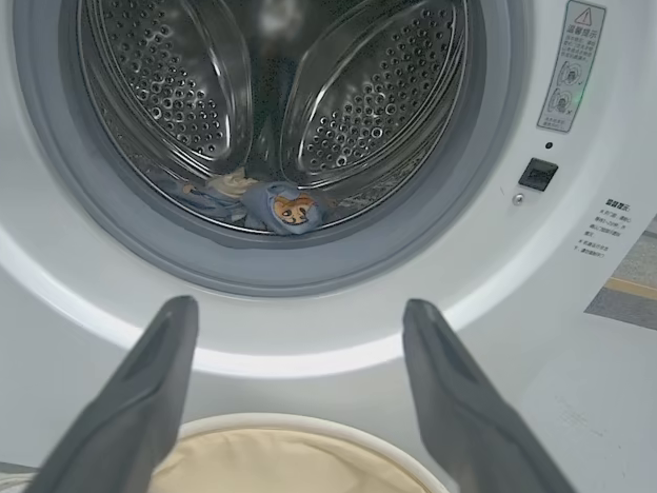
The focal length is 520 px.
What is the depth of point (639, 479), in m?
0.856
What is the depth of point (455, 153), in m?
0.387
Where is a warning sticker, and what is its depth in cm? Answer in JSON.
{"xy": [583, 22], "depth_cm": 32.8}
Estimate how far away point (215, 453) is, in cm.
47.4
